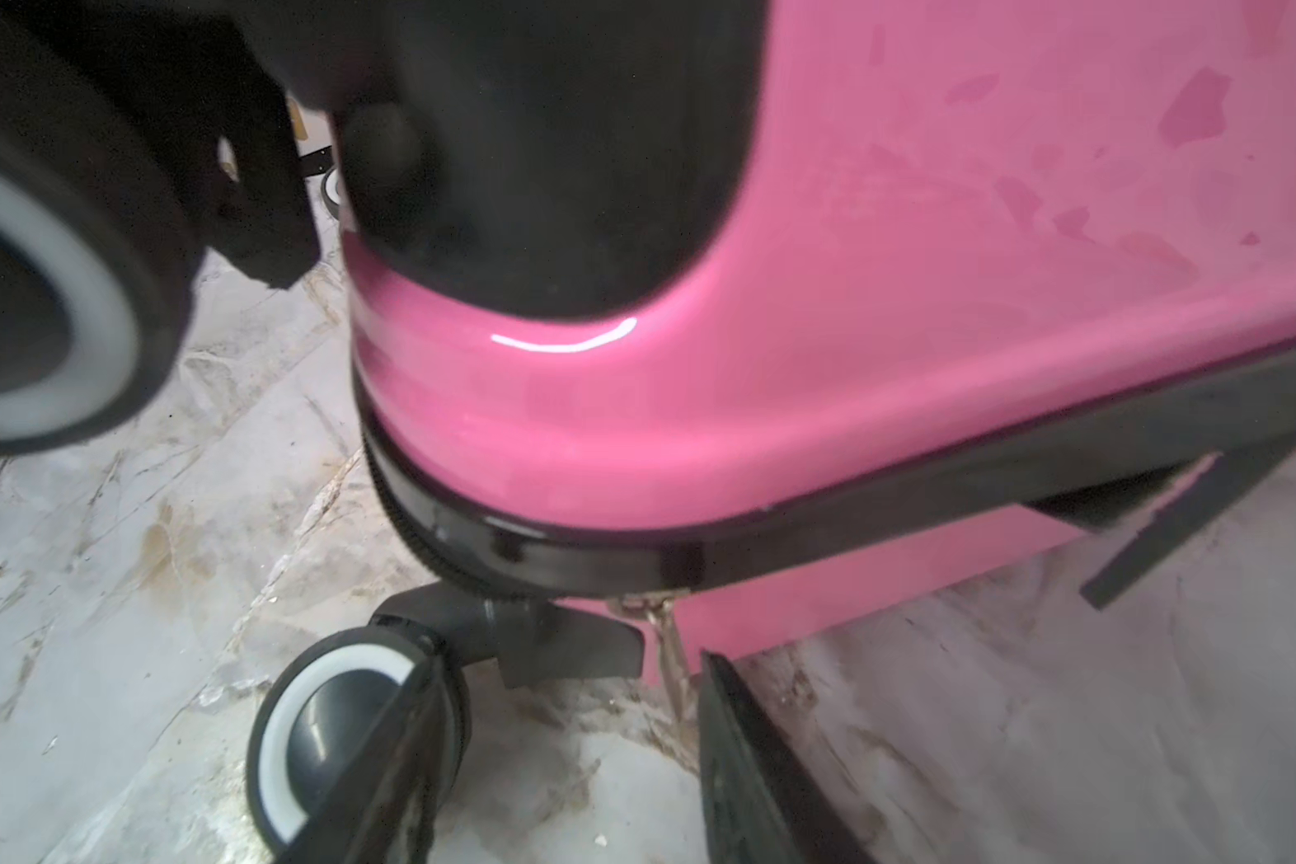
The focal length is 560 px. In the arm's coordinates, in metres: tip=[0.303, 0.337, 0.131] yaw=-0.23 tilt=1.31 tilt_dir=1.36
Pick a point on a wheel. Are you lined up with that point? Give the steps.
Wheel: at (331, 691)
Where the gripper would land if lowered straight down: (594, 843)
Gap right in the picture ≈ -0.066 m
Gap up in the picture ≈ 0.018 m
Picture right, in the arm's axes = (cos(yaw), sin(yaw)) = (cos(-0.23), sin(-0.23)) = (0.974, -0.228)
Picture up, in the arm's axes = (-sin(yaw), cos(yaw)) = (0.228, 0.974)
Move = gap right × picture right + gap up × picture up = -0.066 × (0.974, -0.228) + 0.018 × (0.228, 0.974) = (-0.060, 0.033) m
New position = tip + move = (0.303, 0.337) + (-0.060, 0.033) = (0.243, 0.370) m
Length of the move = √((-0.060)² + 0.033²) = 0.068 m
Lined up (within 0.02 m)? 0.068 ≥ 0.02, so no
